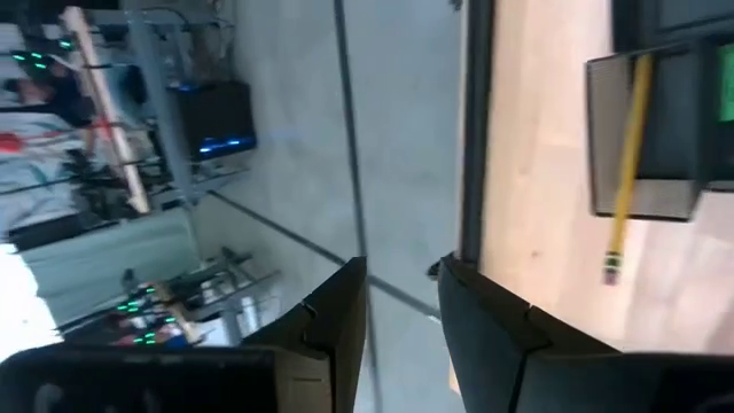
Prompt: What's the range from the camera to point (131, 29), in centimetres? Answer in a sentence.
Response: In this image, the depth of point (131, 29) is roughly 213.7 centimetres.

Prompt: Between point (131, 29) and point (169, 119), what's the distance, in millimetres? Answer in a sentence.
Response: The actual distance between point (131, 29) and point (169, 119) is close to 533 millimetres.

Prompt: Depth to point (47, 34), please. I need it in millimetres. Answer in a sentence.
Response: Point (47, 34) sits 2361 millimetres from the camera.

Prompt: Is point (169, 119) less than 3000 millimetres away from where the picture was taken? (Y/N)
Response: Y

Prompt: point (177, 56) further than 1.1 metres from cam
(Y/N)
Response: Y

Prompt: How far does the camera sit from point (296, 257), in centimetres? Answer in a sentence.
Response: Point (296, 257) is at a depth of 284.3 centimetres.

